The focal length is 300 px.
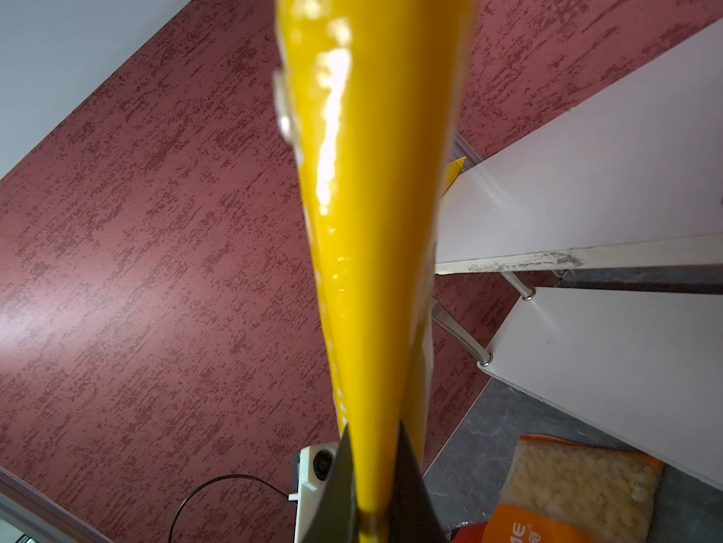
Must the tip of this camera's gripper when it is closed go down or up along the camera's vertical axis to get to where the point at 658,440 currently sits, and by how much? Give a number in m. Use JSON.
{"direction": "down", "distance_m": 0.118}

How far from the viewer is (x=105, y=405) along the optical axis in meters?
0.58

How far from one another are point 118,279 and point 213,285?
0.17 metres

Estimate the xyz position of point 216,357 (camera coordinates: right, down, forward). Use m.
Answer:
(-0.287, 0.159, 0.615)

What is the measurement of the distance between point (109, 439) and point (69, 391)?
108mm

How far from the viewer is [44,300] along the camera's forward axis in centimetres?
56.2

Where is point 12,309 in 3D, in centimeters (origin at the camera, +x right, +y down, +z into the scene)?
(-61.6, 6.2, 55.3)

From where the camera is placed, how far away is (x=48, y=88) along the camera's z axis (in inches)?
21.99

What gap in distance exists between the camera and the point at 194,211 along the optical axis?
600 mm

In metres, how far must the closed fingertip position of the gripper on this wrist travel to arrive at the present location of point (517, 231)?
0.20

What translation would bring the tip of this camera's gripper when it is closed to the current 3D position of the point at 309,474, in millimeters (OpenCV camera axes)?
(-44, 112, 167)

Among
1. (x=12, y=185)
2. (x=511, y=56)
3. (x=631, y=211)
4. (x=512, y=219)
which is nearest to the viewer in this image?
(x=631, y=211)

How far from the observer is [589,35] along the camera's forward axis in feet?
1.17

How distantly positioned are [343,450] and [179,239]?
0.63m

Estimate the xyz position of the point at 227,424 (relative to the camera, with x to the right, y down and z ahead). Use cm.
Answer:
(-26.7, 28.5, 62.2)

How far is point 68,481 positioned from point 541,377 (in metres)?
0.85

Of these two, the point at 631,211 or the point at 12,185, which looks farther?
the point at 12,185

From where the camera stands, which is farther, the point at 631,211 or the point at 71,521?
the point at 71,521

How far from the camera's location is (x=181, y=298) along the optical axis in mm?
601

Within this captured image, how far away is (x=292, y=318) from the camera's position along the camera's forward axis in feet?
2.10

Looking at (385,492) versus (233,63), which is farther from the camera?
(233,63)

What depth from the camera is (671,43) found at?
31.2cm

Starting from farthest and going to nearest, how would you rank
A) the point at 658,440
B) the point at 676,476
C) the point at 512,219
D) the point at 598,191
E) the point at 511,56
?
the point at 511,56 > the point at 676,476 > the point at 658,440 > the point at 512,219 > the point at 598,191

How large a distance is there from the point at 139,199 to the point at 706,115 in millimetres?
740

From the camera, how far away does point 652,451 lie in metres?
0.32

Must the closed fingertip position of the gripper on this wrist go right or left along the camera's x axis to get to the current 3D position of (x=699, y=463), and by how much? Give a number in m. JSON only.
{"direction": "right", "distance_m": 0.316}

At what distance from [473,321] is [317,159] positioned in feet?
2.41
